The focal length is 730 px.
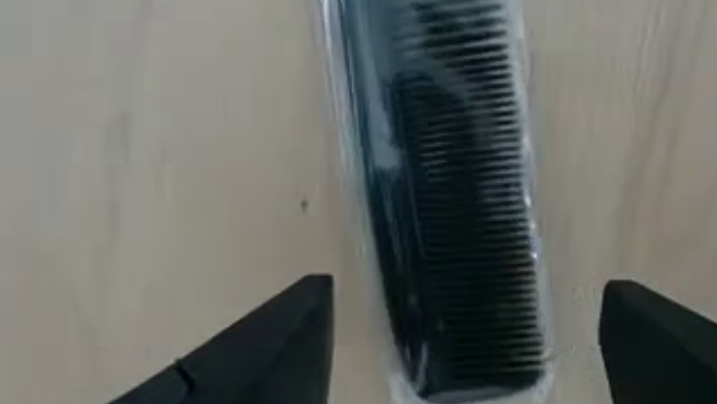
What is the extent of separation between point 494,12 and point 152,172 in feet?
0.24

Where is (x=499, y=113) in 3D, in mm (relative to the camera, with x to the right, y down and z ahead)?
(26, -16, 132)

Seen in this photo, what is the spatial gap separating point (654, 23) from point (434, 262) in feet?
0.19

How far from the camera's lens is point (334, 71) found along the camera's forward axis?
139 mm

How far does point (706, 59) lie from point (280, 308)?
8.9 centimetres

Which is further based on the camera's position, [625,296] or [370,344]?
[370,344]

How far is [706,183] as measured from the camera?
0.13 m

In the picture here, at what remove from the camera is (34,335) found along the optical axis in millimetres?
153

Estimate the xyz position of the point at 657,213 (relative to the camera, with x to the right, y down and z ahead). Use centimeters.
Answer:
(5.5, 0.2, 13.1)

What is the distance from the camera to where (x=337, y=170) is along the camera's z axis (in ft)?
0.46

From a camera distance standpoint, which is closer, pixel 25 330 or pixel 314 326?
pixel 314 326

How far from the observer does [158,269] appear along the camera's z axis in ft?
0.48

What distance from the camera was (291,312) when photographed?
0.297 feet

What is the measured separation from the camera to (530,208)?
0.439 ft

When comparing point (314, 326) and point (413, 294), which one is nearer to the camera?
point (314, 326)

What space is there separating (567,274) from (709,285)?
2.6 cm

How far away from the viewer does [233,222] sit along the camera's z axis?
0.14 m

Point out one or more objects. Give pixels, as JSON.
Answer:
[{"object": "clear packet", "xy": [434, 107]}]
